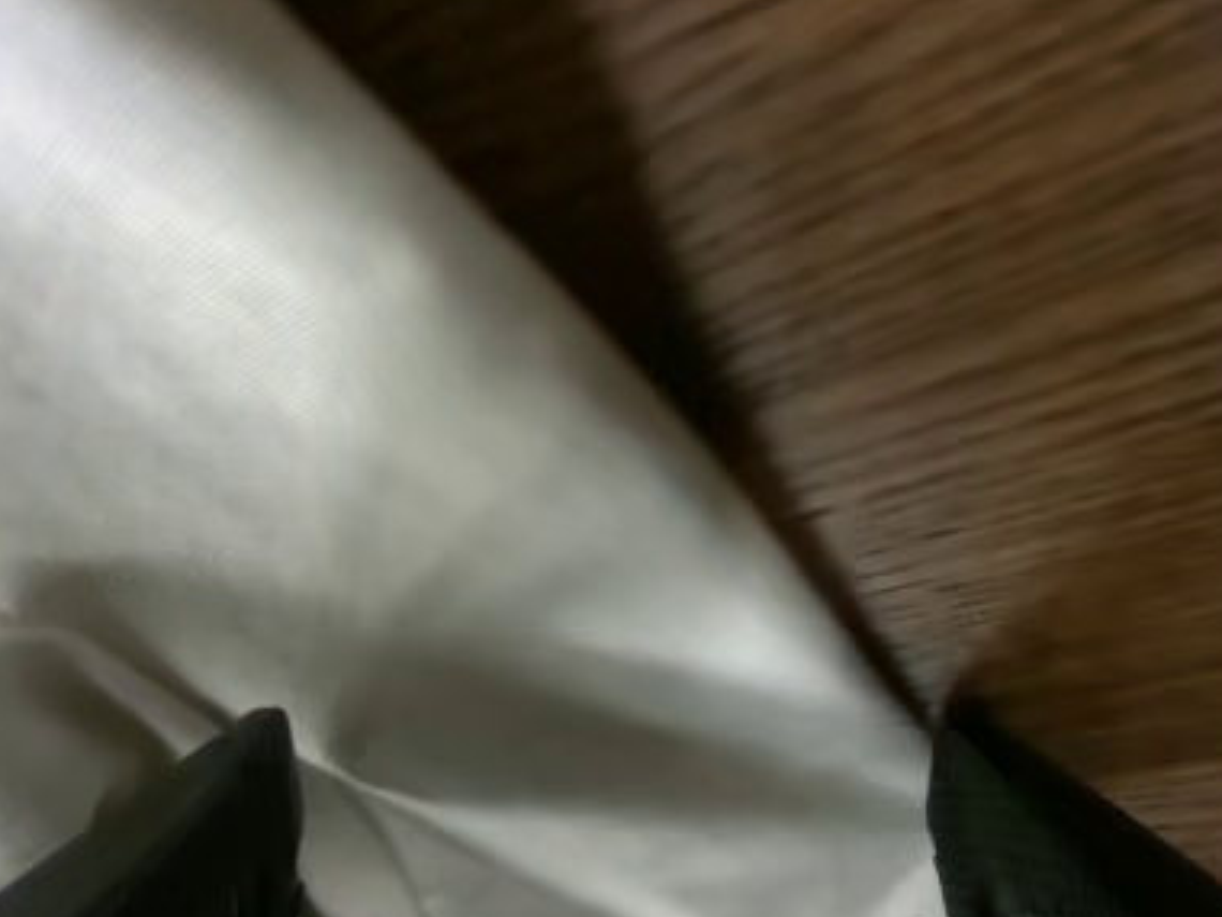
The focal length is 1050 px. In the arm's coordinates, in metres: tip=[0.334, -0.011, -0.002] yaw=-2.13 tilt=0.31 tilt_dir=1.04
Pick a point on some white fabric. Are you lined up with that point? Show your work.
White fabric: at (82, 307)
Where the gripper would land: (654, 723)
Offset right in the picture: about -0.055 m
Offset up in the picture: about 0.037 m
Picture right, in the arm's axes = (cos(yaw), sin(yaw)) = (cos(-2.13), sin(-2.13)) = (-0.531, -0.848)
Picture up, in the arm's axes = (-sin(yaw), cos(yaw)) = (0.848, -0.531)
Move = offset right * picture right + offset up * picture up = -0.055 * (-0.531, -0.848) + 0.037 * (0.848, -0.531) = (0.061, 0.027) m
Target = tip + move = (0.334, -0.011) + (0.061, 0.027) = (0.395, 0.016) m
Distance to move = sqrt(0.061^2 + 0.027^2) = 0.067 m
Lined up (within 0.02 m)? 0.067 >= 0.02, so no
